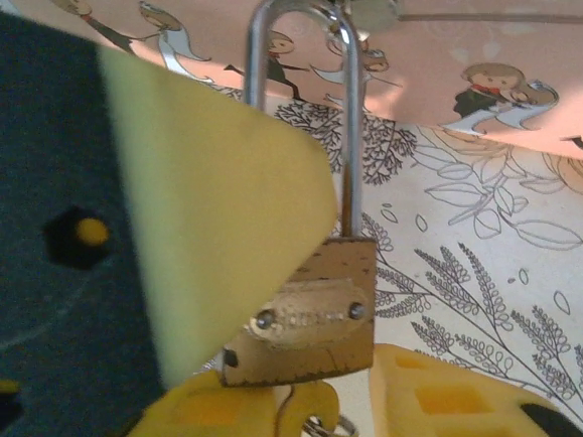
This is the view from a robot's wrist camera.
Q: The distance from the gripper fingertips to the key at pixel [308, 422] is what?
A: Roughly 0.5 in.
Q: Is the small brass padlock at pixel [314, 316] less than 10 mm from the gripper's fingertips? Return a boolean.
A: False
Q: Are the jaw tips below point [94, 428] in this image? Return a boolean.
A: False.
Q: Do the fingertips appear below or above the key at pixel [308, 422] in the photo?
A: Above.
